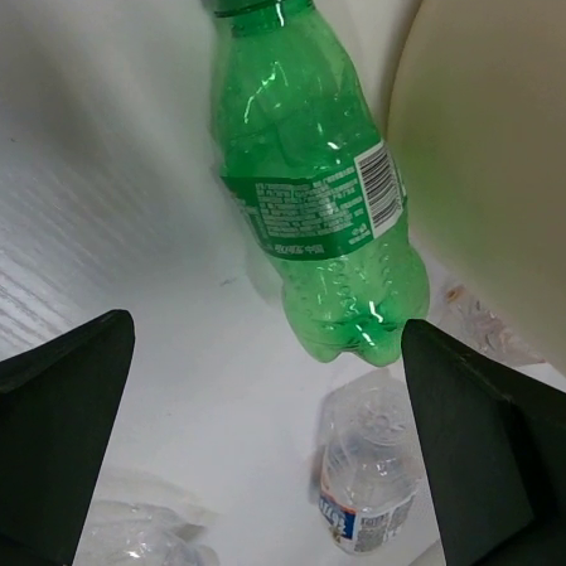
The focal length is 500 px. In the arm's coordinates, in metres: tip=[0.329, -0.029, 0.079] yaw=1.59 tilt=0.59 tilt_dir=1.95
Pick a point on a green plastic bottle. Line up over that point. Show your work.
Green plastic bottle: pixel (311, 174)
Where the gripper would land: (178, 218)
Offset right in the image ≈ 0.025 m
Offset up in the image ≈ 0.037 m
Image right, in the arm's axes = (cos(yaw), sin(yaw)) = (cos(1.59), sin(1.59)) = (-0.019, 1.000)
Image up, in the arm's axes = (-sin(yaw), cos(yaw)) = (-1.000, -0.019)
Move = offset right × image right + offset up × image up = 0.025 × (-0.019, 1.000) + 0.037 × (-1.000, -0.019) = (-0.037, 0.024) m
Target = tip + move = (0.329, -0.029) + (-0.037, 0.024) = (0.292, -0.005) m
Distance to move = √((-0.037)² + 0.024²) = 0.044 m
Already lined up (within 0.02 m)? 0.044 ≥ 0.02, so no
